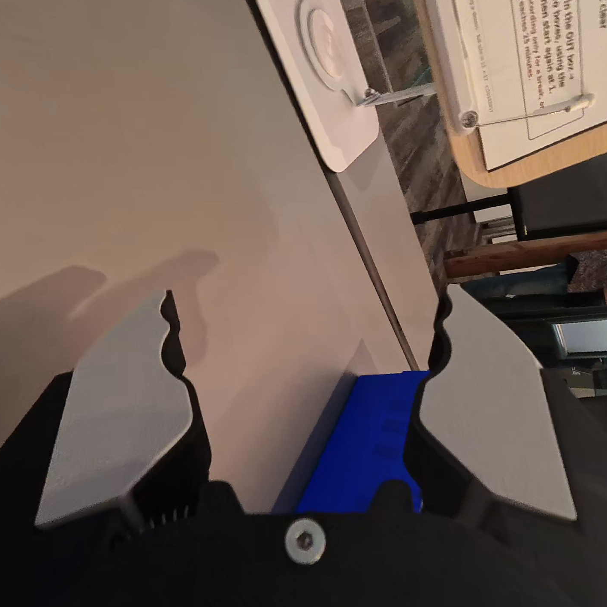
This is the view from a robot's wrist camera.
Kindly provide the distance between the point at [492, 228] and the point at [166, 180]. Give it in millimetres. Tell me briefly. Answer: Somewhere around 4974 millimetres.
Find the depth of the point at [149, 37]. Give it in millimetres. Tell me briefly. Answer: Looks like 211 millimetres.
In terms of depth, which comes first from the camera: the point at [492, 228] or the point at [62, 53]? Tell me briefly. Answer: I'd say the point at [62, 53].
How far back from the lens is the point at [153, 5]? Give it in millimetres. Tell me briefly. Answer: It's roughly 215 millimetres from the lens.
